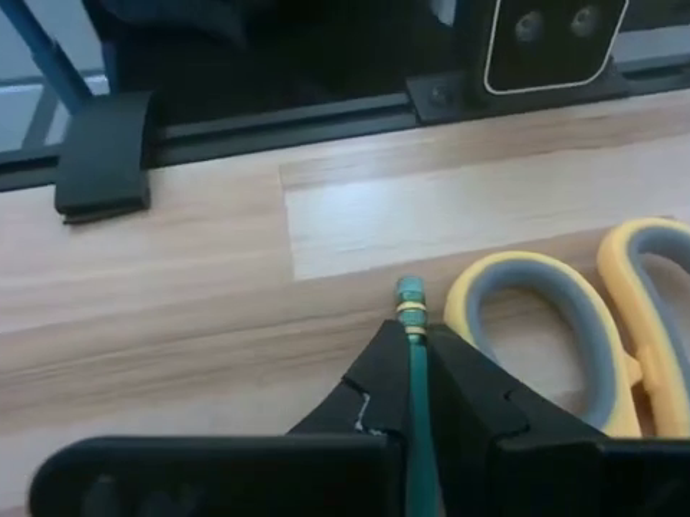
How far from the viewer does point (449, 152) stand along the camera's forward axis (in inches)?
4.82

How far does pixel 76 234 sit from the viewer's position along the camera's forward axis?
11.9cm

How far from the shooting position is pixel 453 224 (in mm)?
110

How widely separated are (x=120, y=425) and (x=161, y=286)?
1.21 inches

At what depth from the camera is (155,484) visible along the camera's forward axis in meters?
0.036

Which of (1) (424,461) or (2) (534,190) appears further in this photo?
(2) (534,190)

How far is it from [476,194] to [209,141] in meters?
0.075

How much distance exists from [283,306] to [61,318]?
5.0 centimetres

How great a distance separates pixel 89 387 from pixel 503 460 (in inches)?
3.21

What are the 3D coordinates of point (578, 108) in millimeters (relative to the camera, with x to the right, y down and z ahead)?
(66, -42, 127)

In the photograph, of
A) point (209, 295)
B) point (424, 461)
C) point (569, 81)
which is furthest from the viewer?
point (569, 81)

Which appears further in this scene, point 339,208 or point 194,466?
point 339,208

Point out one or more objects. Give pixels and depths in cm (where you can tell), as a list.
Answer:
- yellow-handled scissors (649, 339)
- thin teal pencil (411, 319): 9.6 cm

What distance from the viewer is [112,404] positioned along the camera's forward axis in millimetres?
94

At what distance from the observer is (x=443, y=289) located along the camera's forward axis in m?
0.101

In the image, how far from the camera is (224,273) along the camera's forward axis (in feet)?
0.354

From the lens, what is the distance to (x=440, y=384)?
0.081 metres

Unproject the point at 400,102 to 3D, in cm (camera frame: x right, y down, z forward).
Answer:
(1.6, -4.5, 13.6)
